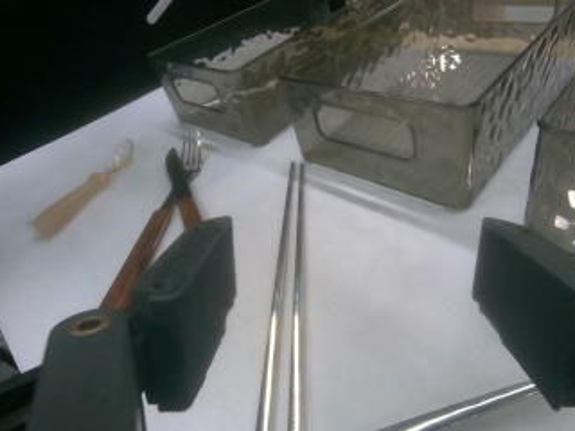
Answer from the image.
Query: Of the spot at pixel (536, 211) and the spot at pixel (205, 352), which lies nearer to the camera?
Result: spot at pixel (205, 352)
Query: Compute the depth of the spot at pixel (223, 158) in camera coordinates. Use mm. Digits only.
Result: 376
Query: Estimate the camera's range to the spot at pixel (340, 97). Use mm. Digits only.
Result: 258
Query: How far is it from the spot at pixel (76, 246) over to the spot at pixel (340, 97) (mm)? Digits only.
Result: 240
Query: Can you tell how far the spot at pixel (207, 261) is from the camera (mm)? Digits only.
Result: 82
